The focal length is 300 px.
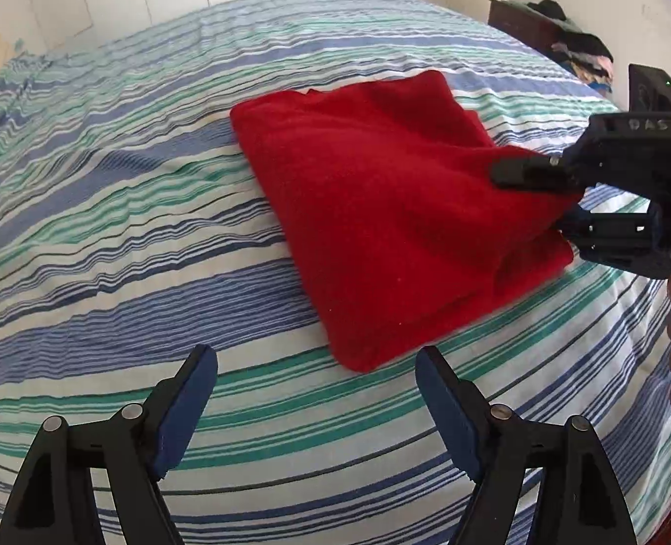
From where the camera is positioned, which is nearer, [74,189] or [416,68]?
[74,189]

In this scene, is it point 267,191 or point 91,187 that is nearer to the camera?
point 267,191

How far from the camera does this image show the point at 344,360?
14.3cm

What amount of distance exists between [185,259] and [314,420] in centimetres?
13.0

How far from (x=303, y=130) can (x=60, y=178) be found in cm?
32.4

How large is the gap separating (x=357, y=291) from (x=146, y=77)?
0.588m

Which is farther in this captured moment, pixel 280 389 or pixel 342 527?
pixel 280 389

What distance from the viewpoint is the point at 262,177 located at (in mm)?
200

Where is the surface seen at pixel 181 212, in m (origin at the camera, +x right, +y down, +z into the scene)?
(-0.115, -0.045, 0.205)

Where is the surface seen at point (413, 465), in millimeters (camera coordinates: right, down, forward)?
(37, 86, 114)

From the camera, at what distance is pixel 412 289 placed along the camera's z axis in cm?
14.1

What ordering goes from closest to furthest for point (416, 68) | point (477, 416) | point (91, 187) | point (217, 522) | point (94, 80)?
point (477, 416) < point (217, 522) < point (91, 187) < point (416, 68) < point (94, 80)

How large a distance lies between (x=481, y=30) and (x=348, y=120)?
724 millimetres

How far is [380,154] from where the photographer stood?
0.178 metres

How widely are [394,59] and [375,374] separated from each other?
1.350 ft

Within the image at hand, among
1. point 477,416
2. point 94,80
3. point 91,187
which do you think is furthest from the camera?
point 94,80

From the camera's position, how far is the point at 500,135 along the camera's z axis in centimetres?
24.4

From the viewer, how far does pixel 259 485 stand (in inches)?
4.36

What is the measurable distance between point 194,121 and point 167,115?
0.199ft

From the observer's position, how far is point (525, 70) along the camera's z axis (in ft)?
1.272

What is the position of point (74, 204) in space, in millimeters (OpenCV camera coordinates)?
(-267, -70, 224)

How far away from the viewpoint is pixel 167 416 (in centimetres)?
6.7

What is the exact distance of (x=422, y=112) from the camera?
20.3 cm
